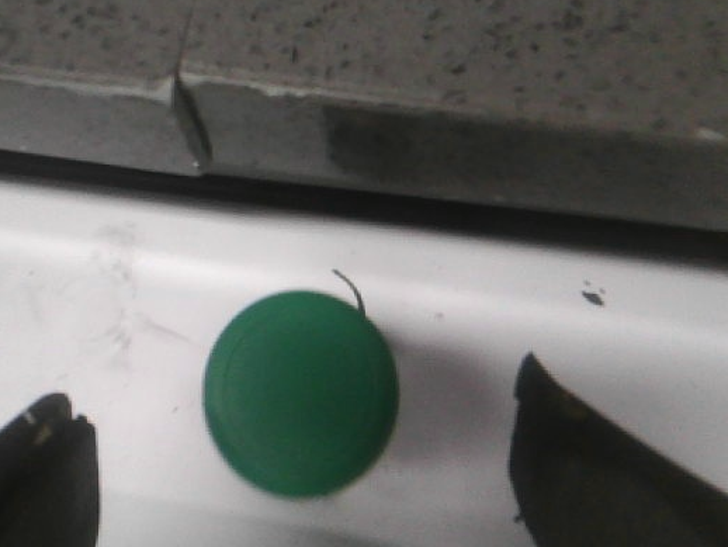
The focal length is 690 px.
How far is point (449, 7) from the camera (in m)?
0.136
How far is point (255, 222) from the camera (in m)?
0.225
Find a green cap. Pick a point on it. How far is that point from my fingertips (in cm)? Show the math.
Where the fingertips would meet: at (303, 439), depth ≈ 11.7 cm
Green cap: at (301, 393), depth ≈ 13.4 cm
Forward = object depth − fingertip depth = 13.4 − 11.7 = 1.7 cm
Right of the fingertips ≈ 0.0 cm
Down from the fingertips ≈ -0.4 cm
Distance = √(forward² + right² + down²) = √(1.7² + 0.0² + (-0.4)²) = 1.7 cm
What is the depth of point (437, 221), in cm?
22.2
